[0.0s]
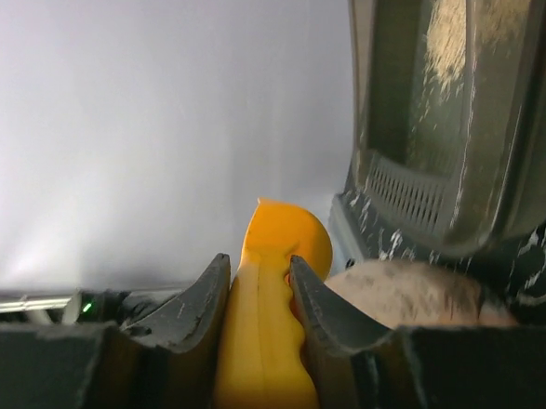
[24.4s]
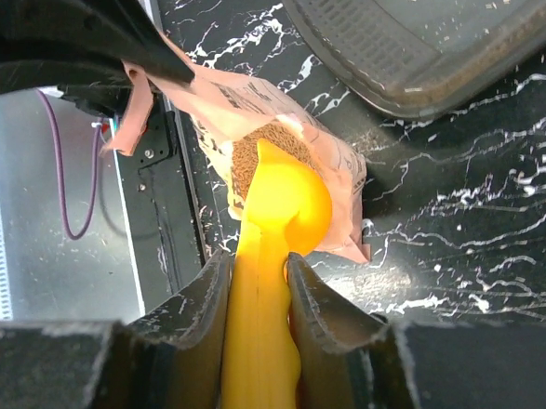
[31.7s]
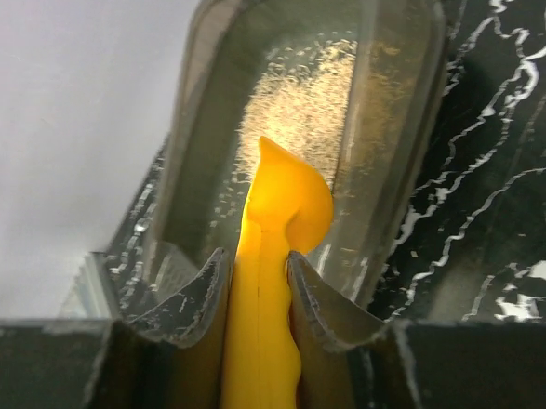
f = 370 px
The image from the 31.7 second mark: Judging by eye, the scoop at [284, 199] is 18 cm from the camera.
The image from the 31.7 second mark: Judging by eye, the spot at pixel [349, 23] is 35 cm from the camera.
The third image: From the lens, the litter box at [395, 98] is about 23 cm away.
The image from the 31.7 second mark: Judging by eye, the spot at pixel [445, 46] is 25 cm from the camera.
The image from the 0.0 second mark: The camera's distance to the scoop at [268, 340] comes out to 9 cm.
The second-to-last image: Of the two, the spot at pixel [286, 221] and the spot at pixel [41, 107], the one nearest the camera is the spot at pixel [286, 221].
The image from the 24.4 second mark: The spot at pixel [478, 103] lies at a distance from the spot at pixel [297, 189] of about 31 cm.
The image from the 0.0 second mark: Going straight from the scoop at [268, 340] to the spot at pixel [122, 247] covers 90 cm.
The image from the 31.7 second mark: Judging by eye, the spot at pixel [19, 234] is 62 cm from the camera.
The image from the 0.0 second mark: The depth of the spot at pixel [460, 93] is 40 cm.
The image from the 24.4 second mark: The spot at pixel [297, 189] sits 19 cm from the camera.
